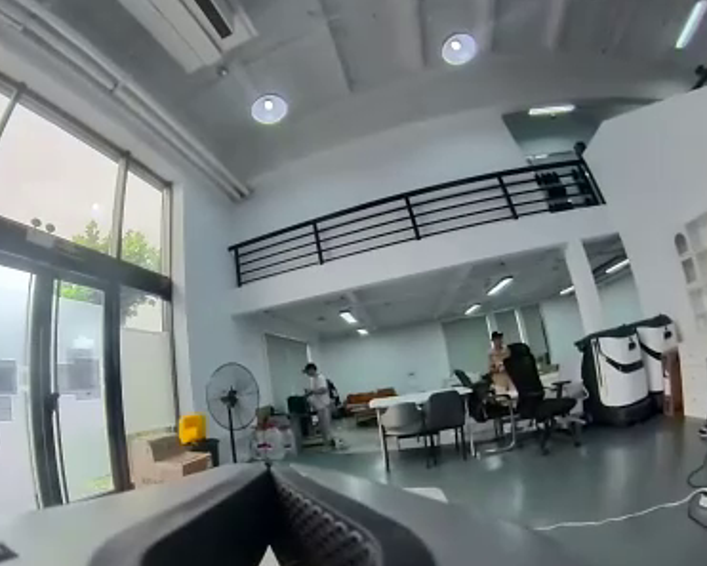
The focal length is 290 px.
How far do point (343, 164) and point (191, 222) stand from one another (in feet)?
8.799

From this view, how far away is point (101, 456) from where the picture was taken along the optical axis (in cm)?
173.6

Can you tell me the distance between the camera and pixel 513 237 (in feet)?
12.946

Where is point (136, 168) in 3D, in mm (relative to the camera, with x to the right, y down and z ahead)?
(-2939, -1762, 3258)

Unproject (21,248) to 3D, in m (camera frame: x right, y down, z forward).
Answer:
(-2.745, -0.436, 1.453)

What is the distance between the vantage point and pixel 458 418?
2.796m

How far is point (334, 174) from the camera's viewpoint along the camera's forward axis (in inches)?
191.93

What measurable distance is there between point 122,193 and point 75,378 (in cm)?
238.3

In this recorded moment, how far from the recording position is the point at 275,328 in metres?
6.026

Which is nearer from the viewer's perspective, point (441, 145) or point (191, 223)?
point (191, 223)

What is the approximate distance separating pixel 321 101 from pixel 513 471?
5943 millimetres

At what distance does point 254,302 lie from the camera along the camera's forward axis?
4.343 m

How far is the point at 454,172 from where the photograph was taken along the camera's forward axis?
4.466m

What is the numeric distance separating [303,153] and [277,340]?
3.887m

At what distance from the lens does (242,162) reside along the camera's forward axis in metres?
5.191

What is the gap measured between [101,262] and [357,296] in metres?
3.838

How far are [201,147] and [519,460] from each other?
18.325 ft

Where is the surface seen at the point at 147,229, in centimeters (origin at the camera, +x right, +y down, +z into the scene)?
(-282.1, -85.5, 338.5)

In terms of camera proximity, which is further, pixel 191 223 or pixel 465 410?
pixel 191 223

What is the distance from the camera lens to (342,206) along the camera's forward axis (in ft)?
15.352

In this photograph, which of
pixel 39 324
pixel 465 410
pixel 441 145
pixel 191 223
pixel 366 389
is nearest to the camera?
pixel 39 324

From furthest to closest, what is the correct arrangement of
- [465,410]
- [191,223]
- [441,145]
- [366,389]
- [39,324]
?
[366,389]
[441,145]
[191,223]
[465,410]
[39,324]

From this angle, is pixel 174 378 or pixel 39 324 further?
pixel 174 378
